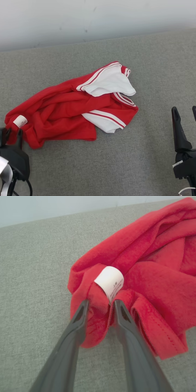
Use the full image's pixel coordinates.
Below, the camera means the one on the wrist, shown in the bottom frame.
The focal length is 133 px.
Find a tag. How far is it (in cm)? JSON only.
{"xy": [110, 281], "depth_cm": 10.3}
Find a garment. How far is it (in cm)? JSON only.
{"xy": [184, 277], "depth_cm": 9.5}
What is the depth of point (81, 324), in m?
0.075
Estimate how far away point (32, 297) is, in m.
0.148
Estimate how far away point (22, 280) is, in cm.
16.4
